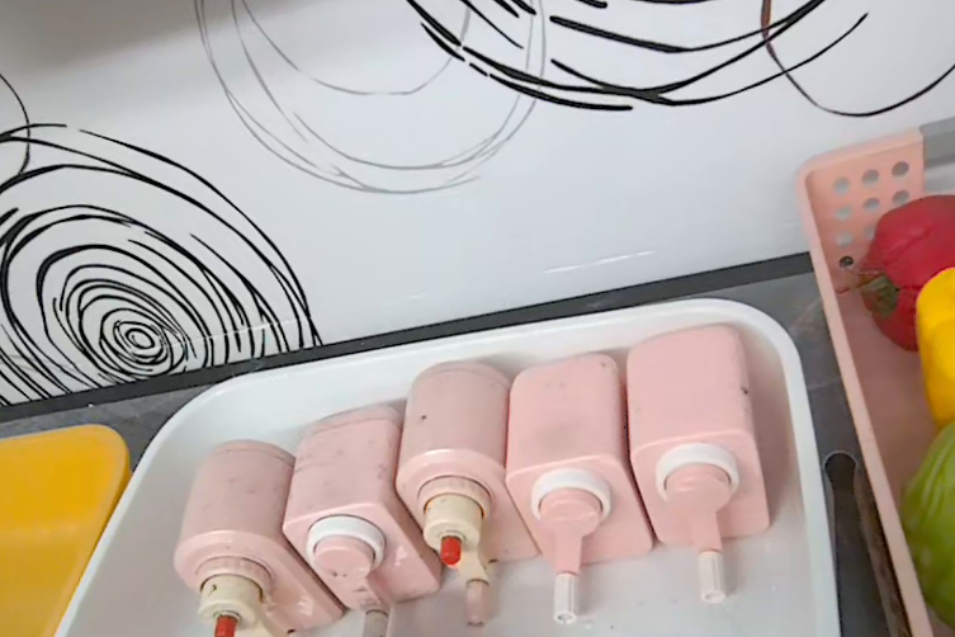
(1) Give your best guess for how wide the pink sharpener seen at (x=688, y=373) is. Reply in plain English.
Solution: That'd be about 5.3 cm.
